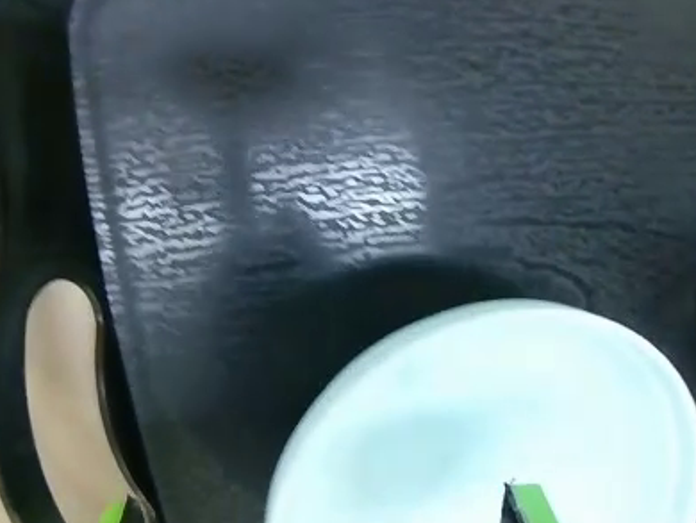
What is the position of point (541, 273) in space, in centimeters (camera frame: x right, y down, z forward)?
(5.7, 0.3, 18.6)

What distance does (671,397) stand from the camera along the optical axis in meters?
0.138

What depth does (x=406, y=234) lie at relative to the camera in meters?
0.176

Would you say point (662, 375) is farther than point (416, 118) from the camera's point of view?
No

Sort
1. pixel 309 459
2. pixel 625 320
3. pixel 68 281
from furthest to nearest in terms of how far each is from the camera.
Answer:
pixel 625 320 > pixel 68 281 > pixel 309 459

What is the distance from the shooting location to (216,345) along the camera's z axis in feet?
0.563

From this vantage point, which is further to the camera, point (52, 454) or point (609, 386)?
point (52, 454)

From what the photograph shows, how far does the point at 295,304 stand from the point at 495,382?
0.204 feet

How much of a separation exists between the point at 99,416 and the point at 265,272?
63mm

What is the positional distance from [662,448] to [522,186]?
3.25 inches

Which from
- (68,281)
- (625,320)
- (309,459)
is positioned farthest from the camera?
(625,320)

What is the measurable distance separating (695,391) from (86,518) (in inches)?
8.20

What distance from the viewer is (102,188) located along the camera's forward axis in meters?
0.160

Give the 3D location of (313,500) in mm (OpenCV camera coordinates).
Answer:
(-7, 49, 126)

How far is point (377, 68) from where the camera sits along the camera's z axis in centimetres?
16.9

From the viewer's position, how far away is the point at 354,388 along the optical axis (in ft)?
0.406

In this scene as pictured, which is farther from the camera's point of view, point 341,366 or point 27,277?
point 341,366

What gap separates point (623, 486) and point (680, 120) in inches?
4.62

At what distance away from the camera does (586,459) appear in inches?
5.68

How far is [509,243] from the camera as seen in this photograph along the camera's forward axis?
18.3cm

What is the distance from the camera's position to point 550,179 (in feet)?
0.598

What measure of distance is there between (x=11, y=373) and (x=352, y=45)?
11.9 cm

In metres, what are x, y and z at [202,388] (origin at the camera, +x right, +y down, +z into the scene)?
(-0.040, 0.034, 0.173)
